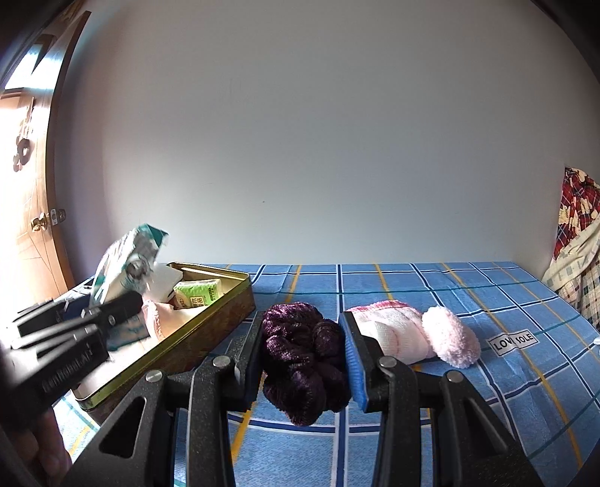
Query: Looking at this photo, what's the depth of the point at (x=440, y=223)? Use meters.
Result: 0.421 meters
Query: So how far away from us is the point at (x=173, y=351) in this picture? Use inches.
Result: 7.4 inches
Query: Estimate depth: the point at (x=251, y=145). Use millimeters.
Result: 415 millimeters
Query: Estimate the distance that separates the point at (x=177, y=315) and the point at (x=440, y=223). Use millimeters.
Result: 498 millimeters
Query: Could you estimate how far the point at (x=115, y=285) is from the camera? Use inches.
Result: 4.7 inches
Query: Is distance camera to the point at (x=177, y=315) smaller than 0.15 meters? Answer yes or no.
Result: no
